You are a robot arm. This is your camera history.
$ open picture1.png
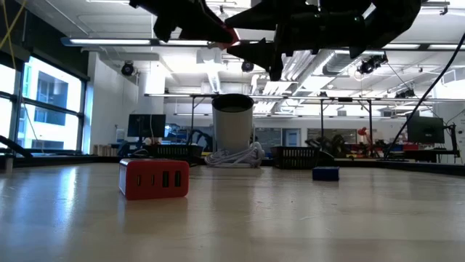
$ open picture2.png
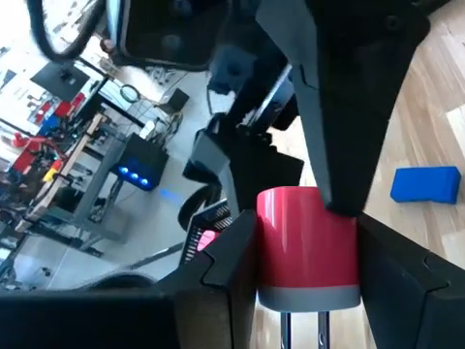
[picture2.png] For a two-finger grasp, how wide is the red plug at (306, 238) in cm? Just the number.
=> 2.7
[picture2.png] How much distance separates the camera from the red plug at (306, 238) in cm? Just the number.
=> 8.4
